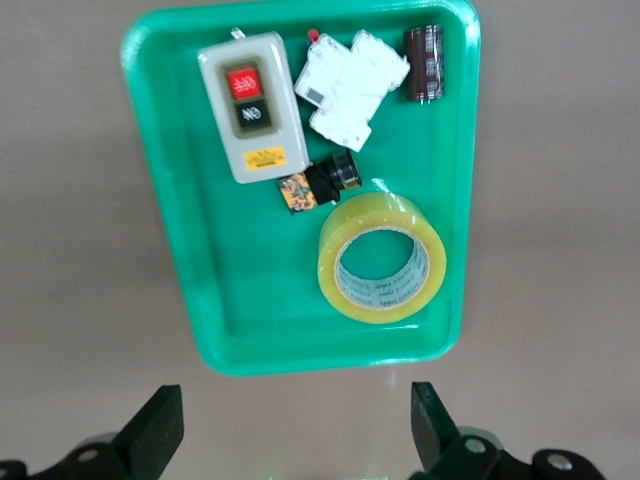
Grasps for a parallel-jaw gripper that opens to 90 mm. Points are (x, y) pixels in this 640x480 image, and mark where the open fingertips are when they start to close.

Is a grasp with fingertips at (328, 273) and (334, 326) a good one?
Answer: No

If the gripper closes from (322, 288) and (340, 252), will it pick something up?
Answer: No

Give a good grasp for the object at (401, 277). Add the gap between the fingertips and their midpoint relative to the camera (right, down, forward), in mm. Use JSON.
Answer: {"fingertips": [[310, 277], [352, 263]], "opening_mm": 42, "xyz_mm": [7, 25, 364]}

